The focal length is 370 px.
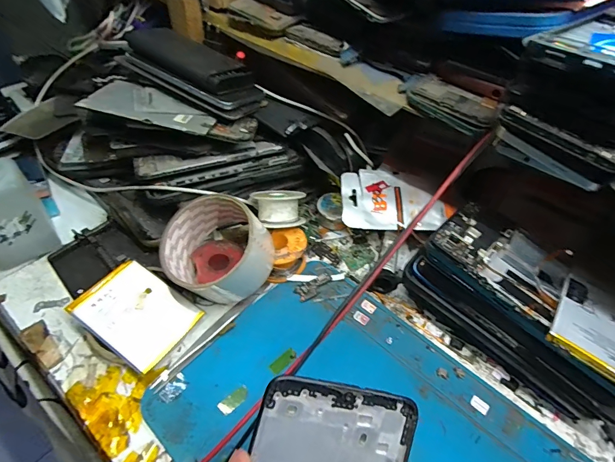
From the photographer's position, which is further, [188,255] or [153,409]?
[188,255]

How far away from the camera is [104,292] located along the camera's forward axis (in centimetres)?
30.7

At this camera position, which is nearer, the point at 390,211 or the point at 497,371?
the point at 497,371

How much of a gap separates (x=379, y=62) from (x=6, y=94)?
522 millimetres

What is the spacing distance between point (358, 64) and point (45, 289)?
0.351m

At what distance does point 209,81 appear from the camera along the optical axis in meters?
0.362

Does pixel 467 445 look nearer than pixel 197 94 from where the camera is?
Yes

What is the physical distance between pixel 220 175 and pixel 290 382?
0.866ft

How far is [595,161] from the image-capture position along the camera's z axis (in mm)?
208

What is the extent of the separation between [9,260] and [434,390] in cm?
39.1

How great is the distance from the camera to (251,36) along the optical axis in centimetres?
39.5

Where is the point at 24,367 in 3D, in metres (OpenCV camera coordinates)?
(-0.271, 0.131, 0.362)

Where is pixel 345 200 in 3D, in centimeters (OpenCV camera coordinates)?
(3.9, -3.1, 37.6)

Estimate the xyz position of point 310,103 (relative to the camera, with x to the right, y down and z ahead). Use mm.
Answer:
(4, -141, 411)

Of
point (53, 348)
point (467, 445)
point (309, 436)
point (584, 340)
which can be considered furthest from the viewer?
point (53, 348)

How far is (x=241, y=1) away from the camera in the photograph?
40.3cm

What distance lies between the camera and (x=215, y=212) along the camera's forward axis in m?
0.340

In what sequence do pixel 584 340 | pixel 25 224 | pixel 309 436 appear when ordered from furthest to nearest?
1. pixel 25 224
2. pixel 584 340
3. pixel 309 436

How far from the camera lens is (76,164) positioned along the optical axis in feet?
1.347

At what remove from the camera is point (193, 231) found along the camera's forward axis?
0.345 metres

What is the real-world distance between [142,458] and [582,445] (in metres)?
0.312

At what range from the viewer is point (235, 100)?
0.382 metres

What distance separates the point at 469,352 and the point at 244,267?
202 mm
